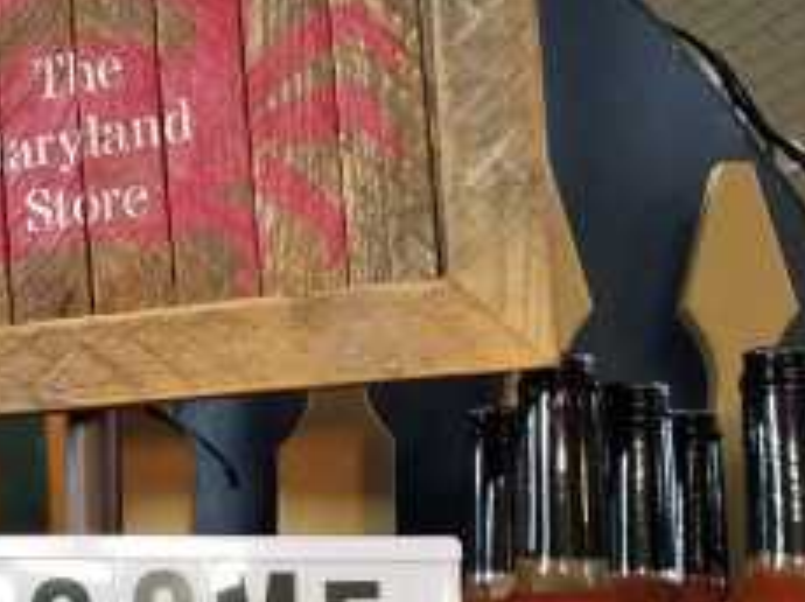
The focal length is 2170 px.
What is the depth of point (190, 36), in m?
0.820
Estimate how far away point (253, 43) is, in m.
0.812
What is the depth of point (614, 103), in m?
1.086
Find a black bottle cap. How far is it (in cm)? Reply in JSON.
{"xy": [789, 456], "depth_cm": 80.3}
